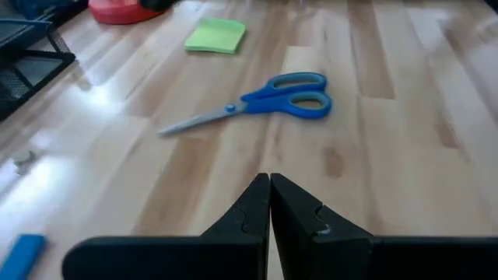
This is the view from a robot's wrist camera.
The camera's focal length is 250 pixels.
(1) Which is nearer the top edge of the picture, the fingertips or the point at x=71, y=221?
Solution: The fingertips
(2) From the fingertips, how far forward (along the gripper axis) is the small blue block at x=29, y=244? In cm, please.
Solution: 5.3 centimetres
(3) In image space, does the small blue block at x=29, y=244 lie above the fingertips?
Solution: No
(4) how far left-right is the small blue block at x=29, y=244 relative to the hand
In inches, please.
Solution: Left: 6.9 inches
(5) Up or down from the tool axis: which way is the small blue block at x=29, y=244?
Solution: Down
